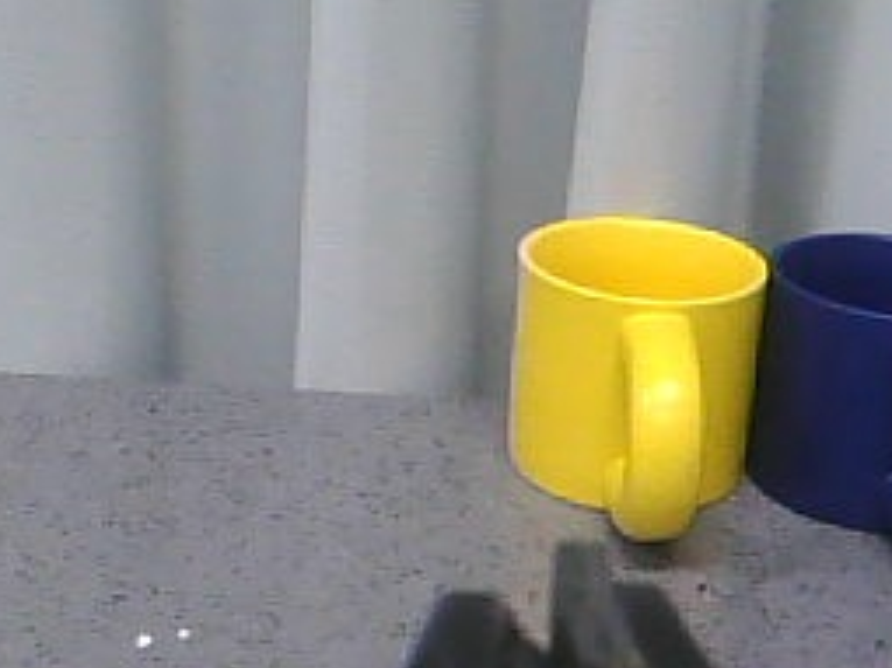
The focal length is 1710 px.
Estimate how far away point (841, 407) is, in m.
0.588
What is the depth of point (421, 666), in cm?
10.7
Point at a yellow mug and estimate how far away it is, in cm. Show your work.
Position in the image: (634, 309)
Endpoints: (514, 362), (750, 393)
Span in the image = sqrt((750 - 514)**2 + (393 - 362)**2) = 238 px
Physical span ~ 8.4 cm
Distance from the camera = focal length * physical span / span in the image = 1710 * 8.4 / 238 = 60.4 cm
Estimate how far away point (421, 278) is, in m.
0.672
